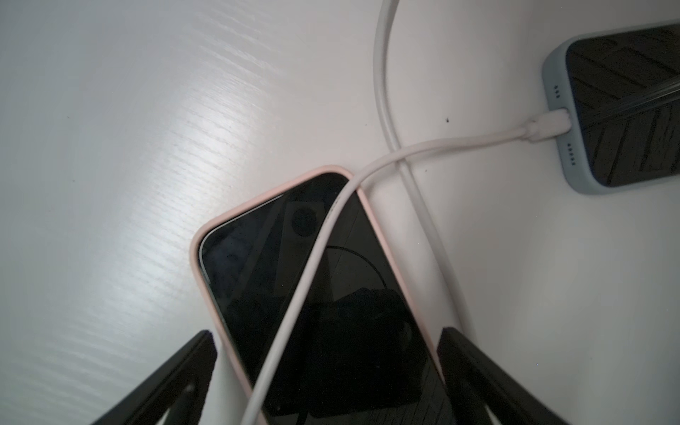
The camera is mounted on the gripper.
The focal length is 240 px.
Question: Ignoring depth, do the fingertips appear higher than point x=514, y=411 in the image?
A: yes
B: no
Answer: A: yes

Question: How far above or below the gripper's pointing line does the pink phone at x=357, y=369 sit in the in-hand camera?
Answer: down: 1.5 centimeters

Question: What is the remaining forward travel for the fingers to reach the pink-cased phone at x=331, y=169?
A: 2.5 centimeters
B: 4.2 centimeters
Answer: B: 4.2 centimeters

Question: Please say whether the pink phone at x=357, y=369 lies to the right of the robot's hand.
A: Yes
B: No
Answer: A: Yes

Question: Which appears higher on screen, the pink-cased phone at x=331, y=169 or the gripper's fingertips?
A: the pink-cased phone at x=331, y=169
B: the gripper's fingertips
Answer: A: the pink-cased phone at x=331, y=169

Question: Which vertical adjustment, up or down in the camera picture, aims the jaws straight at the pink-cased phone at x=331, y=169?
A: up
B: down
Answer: A: up

